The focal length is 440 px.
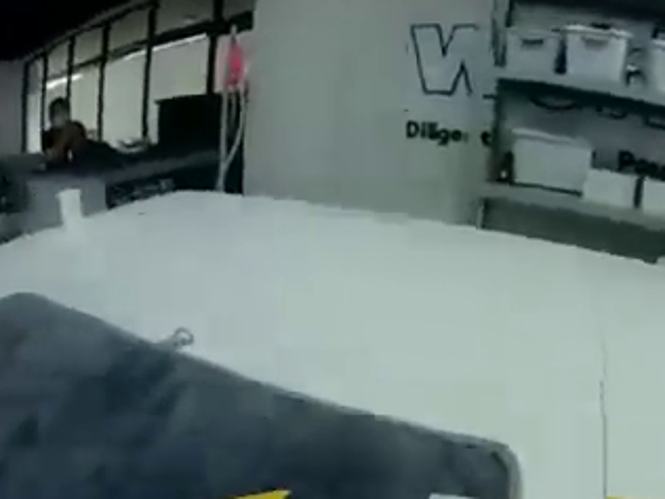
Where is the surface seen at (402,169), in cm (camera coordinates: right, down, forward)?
(43.4, -51.1, 277.8)

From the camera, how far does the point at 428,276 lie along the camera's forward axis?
2.179 feet

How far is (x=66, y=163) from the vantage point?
267.2 centimetres

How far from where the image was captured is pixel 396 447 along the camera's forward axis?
298mm

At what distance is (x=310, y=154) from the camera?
2.95 metres

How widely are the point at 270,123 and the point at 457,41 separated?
4.390 feet

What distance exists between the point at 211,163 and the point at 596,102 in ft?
8.34

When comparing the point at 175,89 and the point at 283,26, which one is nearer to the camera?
the point at 283,26

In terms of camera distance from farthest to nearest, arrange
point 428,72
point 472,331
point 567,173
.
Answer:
1. point 428,72
2. point 567,173
3. point 472,331

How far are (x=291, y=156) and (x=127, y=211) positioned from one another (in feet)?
6.37

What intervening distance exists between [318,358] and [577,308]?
0.38 m

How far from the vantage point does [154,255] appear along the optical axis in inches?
29.84

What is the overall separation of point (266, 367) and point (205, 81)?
163.37 inches

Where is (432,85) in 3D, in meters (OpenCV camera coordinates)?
(0.569, -1.020, 2.560)

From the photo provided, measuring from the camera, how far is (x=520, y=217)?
2.34m

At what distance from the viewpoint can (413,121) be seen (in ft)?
8.76

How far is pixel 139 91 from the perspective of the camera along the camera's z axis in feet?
14.60

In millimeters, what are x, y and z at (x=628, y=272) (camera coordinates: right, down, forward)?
(557, 33, 712)

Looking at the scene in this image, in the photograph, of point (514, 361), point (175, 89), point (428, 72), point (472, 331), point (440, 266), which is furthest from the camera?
point (175, 89)

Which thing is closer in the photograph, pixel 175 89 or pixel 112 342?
pixel 112 342

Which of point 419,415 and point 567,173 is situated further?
point 567,173

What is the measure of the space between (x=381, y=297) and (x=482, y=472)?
13.12 inches

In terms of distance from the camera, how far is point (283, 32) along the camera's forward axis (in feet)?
9.13
